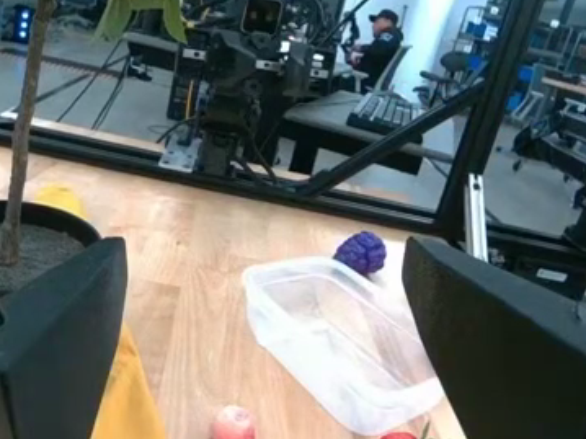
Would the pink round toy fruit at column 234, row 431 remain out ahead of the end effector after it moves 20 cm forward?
No.

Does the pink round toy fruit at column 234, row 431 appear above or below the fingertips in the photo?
Below.

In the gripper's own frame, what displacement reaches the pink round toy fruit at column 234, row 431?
0.3 cm left / 21.0 cm down / 15.9 cm forward.

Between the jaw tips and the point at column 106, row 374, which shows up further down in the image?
The point at column 106, row 374.

